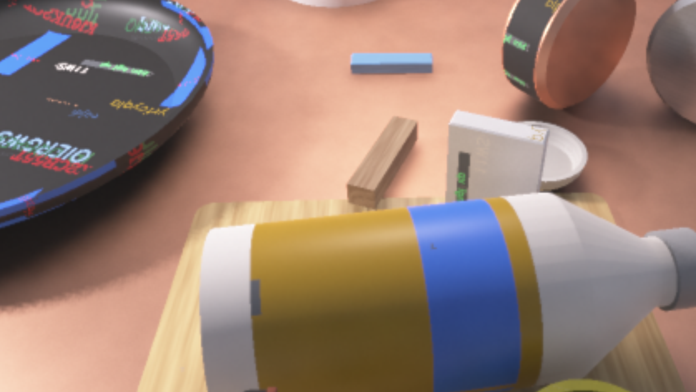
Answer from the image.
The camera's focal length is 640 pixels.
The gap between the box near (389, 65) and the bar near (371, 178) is 7.1 centimeters.
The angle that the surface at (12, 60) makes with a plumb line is 90 deg.
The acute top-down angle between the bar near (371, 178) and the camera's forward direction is 28 deg.
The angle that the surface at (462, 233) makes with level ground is 3 deg.
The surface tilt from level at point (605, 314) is 66 deg.
